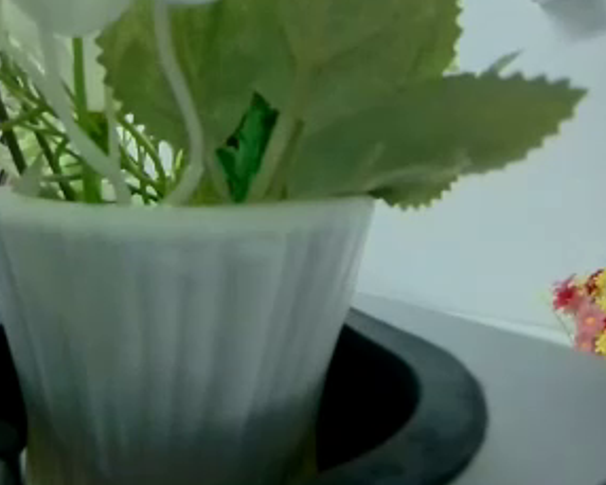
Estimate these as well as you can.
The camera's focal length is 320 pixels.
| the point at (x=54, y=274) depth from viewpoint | 4.8 centimetres |
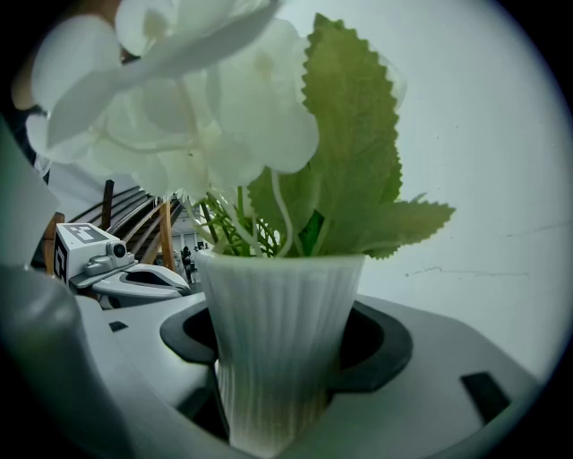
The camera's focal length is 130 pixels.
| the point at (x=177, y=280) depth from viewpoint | 10.6 centimetres |
